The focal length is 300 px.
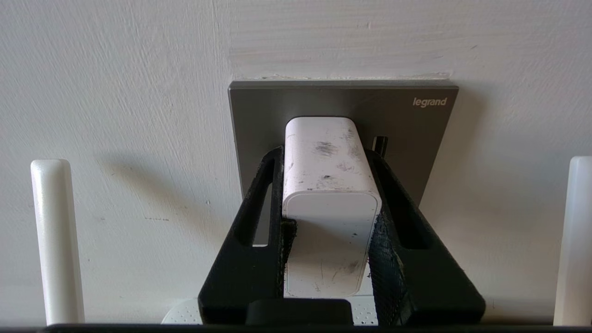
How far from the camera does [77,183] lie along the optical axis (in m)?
0.144

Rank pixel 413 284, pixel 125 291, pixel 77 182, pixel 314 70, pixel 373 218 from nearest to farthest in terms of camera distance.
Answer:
pixel 413 284 → pixel 373 218 → pixel 314 70 → pixel 77 182 → pixel 125 291

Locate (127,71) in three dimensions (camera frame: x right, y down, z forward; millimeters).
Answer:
(-64, -37, 112)

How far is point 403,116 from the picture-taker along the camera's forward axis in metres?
0.116

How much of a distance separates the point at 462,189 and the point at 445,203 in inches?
0.42

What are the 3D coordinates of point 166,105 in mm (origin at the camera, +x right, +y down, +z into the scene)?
(-53, -26, 121)

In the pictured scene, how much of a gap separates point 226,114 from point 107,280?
0.147m

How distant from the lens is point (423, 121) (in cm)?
11.8

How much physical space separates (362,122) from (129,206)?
123 millimetres

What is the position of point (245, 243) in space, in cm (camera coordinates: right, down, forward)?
(-1.4, 2.0, 8.3)

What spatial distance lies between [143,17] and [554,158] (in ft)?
0.607

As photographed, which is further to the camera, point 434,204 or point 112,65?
point 434,204

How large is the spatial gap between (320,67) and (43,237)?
0.133m

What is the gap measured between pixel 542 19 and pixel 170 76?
0.450ft

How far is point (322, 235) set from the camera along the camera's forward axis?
0.097 meters

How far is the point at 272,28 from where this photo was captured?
10.6 centimetres

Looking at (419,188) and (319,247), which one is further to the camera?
(419,188)

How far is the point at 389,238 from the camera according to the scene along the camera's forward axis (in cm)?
8.1

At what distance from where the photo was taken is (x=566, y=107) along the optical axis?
12.6 cm

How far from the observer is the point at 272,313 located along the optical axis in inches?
2.37

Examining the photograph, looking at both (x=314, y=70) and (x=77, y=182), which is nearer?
(x=314, y=70)

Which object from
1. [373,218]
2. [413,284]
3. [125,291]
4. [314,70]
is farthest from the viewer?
[125,291]

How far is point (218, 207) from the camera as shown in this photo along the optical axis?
15.4 cm
